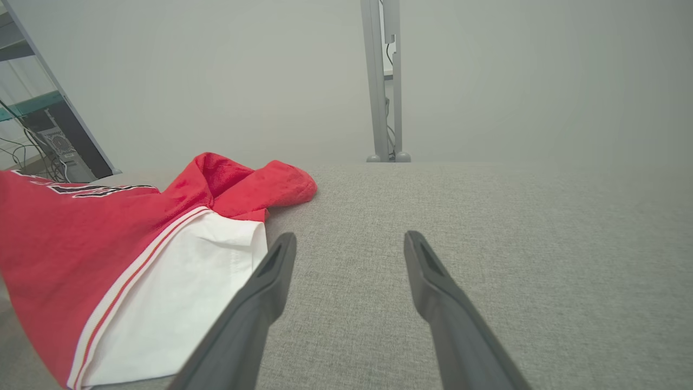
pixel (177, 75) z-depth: 693 millimeters.
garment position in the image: (82, 233)
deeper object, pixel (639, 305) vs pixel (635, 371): Pixel (639, 305).
